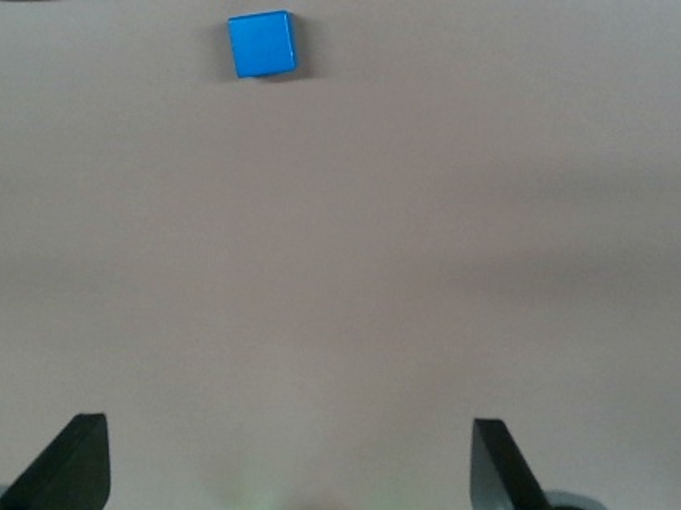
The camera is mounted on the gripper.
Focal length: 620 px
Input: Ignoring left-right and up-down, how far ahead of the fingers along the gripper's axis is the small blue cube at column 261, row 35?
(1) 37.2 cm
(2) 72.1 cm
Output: (1)
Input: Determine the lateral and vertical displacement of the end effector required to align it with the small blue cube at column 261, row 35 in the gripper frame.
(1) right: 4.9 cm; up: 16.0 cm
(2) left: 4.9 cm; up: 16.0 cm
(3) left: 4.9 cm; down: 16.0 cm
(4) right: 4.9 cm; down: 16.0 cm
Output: (2)
